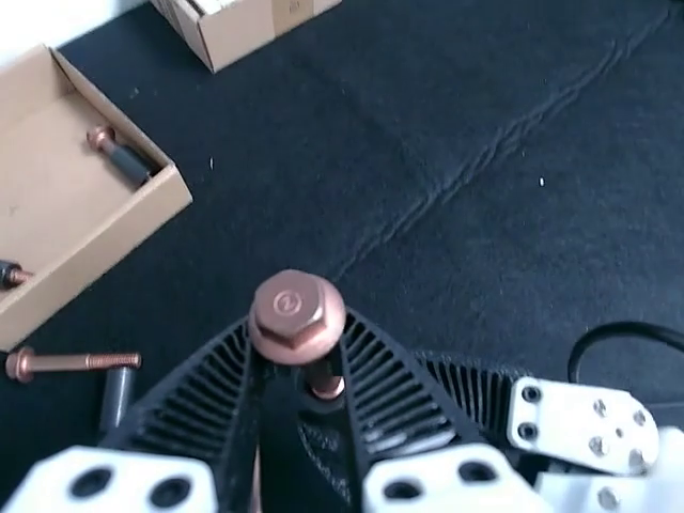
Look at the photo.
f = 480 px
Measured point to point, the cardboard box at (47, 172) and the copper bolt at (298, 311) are 28.5 centimetres apart.
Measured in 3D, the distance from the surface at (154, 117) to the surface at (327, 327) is 27.5 centimetres.
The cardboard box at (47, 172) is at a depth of 31.9 centimetres.
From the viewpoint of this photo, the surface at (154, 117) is 33.2 centimetres away.
